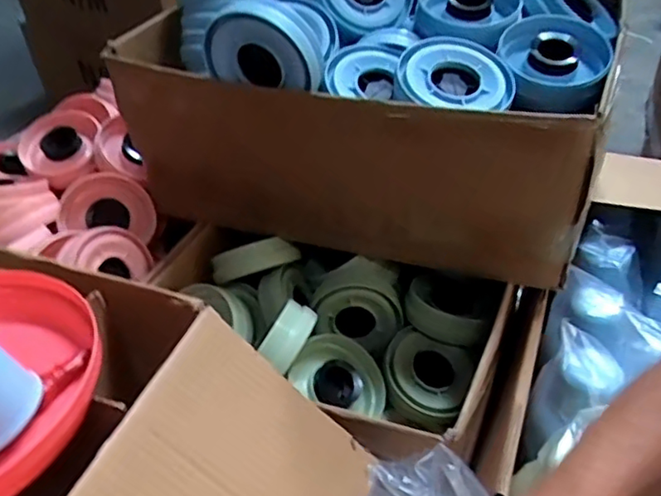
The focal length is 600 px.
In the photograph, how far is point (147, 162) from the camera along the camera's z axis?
89.2cm

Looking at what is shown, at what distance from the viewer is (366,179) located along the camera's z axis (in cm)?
71.7

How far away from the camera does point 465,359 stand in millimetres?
797

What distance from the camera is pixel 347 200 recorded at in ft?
2.493

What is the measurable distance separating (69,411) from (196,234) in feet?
1.493

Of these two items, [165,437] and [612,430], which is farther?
[165,437]

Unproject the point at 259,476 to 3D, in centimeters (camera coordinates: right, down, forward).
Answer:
(-6.0, 19.3, 51.4)

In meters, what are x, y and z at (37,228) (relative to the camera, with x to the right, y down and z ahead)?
(-0.425, -0.028, 0.908)

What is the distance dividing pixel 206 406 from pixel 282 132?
35.6 centimetres

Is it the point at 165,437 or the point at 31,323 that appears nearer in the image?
the point at 165,437

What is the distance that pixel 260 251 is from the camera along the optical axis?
86.2cm

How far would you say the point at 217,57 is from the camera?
701 millimetres

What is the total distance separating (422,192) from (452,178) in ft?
0.144

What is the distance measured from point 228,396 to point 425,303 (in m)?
0.351

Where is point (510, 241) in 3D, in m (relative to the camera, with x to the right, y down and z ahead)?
(0.216, -0.007, 0.709)

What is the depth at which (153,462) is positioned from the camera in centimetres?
45.9

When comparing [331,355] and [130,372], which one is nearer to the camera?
[130,372]

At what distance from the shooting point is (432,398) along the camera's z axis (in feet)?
2.499

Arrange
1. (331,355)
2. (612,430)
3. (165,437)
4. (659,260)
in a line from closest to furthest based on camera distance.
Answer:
(612,430), (165,437), (331,355), (659,260)

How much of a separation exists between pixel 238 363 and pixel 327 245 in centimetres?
33.0

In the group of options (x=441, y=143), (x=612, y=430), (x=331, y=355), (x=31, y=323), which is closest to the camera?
(x=612, y=430)

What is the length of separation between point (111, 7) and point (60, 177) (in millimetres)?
1007

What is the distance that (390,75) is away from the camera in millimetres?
726
